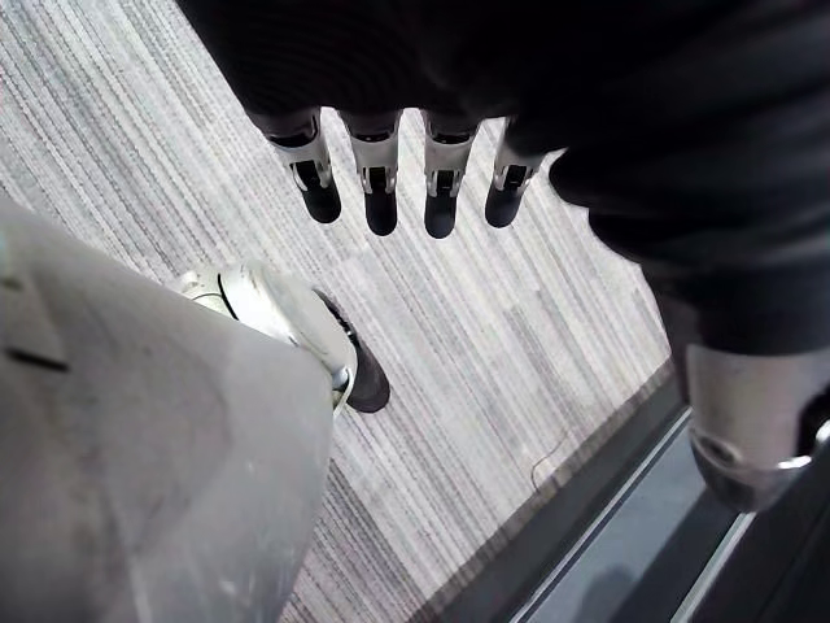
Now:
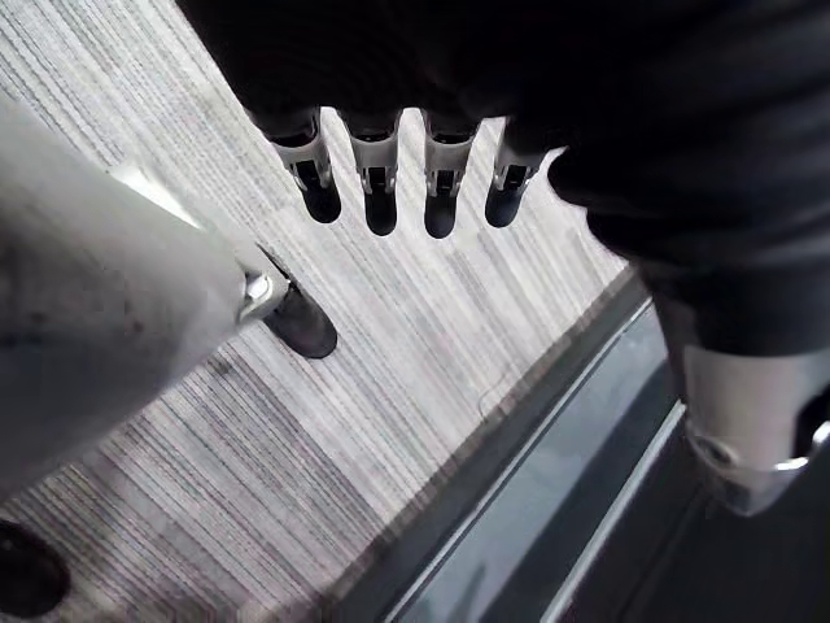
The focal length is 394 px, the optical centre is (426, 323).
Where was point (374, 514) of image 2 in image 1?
[414, 586]
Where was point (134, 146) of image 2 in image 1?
[218, 197]
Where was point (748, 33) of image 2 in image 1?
on the gripper
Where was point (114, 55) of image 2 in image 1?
[208, 112]
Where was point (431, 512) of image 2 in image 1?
[475, 588]
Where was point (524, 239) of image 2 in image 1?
[585, 296]
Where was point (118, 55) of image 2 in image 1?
[212, 112]
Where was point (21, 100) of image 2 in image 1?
[120, 150]
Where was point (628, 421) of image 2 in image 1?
[701, 508]
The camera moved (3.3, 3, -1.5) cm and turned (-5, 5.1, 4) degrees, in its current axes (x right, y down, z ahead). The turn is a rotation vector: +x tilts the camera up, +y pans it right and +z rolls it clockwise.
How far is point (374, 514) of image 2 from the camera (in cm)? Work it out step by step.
In image 1: (414, 586)
Lens distortion: small
With the camera's turn undone = (414, 586) rotated by (5, -5.1, -4) degrees = (397, 541)
Parallax in y = 541 − 514 = 27 px
Pixels from centre = 541 − 323 = 218 px
Depth = (focal length × move down − pixels from centre × move ahead) ÷ parallax = (394 × 3 − 218 × (-1.5)) ÷ 27 = (1182 − (-327)) ÷ 27 = 1509 ÷ 27 = 55.9 cm
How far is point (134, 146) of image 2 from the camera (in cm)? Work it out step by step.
In image 1: (218, 197)
Lens distortion: small
With the camera's turn undone = (218, 197) rotated by (5, -5.1, -4) degrees = (153, 167)
Parallax in y = 167 − 146 = 21 px
Pixels from centre = 167 − 323 = -156 px
Depth = (focal length × move down − pixels from centre × move ahead) ÷ parallax = (394 × 3 − (-156) × (-1.5)) ÷ 21 = (1182 − 234) ÷ 21 = 948 ÷ 21 = 45.1 cm
